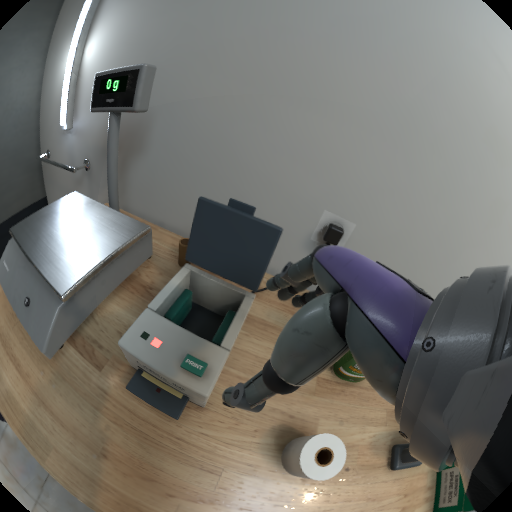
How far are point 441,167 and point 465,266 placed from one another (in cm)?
28.7

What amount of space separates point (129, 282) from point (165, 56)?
541mm

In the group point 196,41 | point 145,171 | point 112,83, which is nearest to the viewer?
point 112,83

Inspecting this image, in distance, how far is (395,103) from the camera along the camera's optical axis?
0.806ft

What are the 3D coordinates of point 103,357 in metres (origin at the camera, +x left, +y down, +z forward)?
(0.252, 0.168, 0.245)

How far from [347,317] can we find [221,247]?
0.811 ft

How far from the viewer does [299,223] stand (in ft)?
1.461

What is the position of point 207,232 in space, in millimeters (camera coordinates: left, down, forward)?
(71, -35, 295)

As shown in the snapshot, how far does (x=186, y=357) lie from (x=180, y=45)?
23.99 inches

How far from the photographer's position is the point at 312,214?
16.73 inches

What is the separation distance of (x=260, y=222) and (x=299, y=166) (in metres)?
0.189

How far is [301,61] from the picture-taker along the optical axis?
0.256 m

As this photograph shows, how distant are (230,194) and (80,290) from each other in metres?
0.365

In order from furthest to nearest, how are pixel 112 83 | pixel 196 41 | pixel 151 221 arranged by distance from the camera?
1. pixel 151 221
2. pixel 196 41
3. pixel 112 83

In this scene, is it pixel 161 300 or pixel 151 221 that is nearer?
pixel 161 300

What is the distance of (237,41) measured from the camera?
252 mm

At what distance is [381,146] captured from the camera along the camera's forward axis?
303 mm

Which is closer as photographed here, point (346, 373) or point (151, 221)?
point (346, 373)

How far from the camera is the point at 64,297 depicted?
20.1 centimetres

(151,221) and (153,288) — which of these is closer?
(153,288)

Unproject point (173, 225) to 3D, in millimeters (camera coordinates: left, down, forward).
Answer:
(236, -87, 553)

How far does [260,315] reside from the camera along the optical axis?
41.9 cm

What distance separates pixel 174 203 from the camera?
512 millimetres
